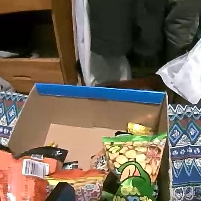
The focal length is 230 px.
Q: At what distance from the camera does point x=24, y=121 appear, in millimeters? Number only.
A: 361
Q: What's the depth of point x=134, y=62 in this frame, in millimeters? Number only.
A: 896
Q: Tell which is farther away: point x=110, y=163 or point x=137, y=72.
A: point x=137, y=72
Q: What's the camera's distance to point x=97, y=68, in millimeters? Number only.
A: 809
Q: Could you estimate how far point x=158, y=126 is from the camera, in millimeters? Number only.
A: 393
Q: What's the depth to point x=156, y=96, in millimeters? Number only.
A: 353
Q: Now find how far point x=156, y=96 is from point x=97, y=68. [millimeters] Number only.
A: 479
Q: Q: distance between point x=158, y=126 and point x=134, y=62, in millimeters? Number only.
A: 542
